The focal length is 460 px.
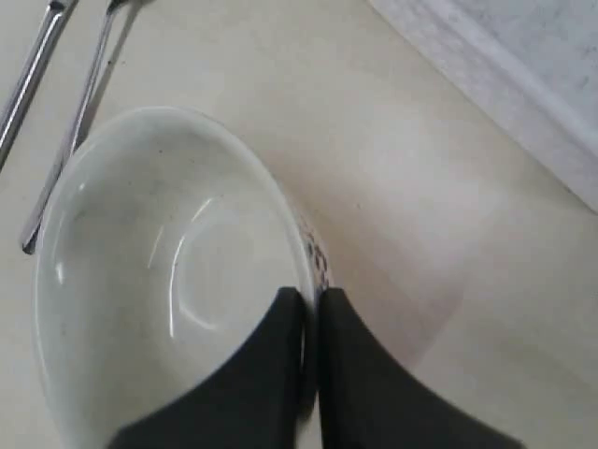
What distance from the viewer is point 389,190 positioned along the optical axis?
180 mm

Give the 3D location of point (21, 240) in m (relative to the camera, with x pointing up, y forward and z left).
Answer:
(-0.018, 0.248, 0.148)

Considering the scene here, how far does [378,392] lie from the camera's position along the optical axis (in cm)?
7.0

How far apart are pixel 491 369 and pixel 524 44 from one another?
0.380 feet

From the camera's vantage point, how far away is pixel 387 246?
179 millimetres

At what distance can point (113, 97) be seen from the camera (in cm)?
23.1

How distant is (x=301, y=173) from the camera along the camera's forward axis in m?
0.194

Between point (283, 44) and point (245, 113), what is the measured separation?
0.111 ft

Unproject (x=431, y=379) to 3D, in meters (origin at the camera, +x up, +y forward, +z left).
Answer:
(-0.064, 0.172, -0.049)

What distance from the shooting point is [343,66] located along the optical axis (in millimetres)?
189

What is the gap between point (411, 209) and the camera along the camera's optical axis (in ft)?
0.579

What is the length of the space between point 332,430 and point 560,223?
121 millimetres

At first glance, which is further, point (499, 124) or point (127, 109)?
point (127, 109)

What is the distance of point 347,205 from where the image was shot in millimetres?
186

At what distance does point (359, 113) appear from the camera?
0.610ft

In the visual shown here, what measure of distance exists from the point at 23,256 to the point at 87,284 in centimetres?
8.9

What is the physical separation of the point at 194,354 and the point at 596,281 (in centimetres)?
15.0

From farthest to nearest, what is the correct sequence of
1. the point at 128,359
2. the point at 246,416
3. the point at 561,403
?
the point at 128,359 > the point at 561,403 > the point at 246,416

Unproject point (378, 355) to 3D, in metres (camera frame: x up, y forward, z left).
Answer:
(-0.027, 0.084, -0.015)

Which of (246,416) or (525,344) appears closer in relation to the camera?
(246,416)

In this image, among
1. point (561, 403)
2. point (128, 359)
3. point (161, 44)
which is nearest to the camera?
point (561, 403)

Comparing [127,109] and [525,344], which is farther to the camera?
[127,109]
